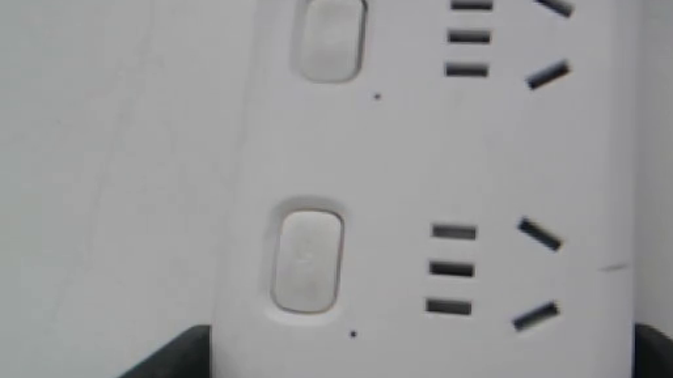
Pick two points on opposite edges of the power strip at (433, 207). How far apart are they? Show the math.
Physical size ≈ 6.8 cm
Edges: (235, 203), (631, 212)
Size in the image = √((631 - 235)² + (212 - 203)²) = 396 px
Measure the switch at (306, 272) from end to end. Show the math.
Physical size ≈ 1.7 cm
Edges: (303, 311), (312, 211)
Size in the image = √((312 - 303)² + (311 - 211)²) = 100 px
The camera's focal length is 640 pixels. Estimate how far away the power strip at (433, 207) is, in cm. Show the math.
Depth = focal length × physical size / size in the image = 640 × 6.8 / 396 = 11.0 cm
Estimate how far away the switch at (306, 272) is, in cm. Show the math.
Depth = focal length × physical size / size in the image = 640 × 1.7 / 100 = 10.9 cm
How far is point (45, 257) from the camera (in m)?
0.148
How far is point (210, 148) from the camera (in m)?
0.148
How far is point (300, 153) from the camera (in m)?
0.114
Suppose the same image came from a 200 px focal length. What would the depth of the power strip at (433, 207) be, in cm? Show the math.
Depth = focal length × physical size / size in the image = 200 × 6.8 / 396 = 3.4 cm
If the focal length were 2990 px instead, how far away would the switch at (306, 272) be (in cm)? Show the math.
Depth = focal length × physical size / size in the image = 2990 × 1.7 / 100 = 50.8 cm
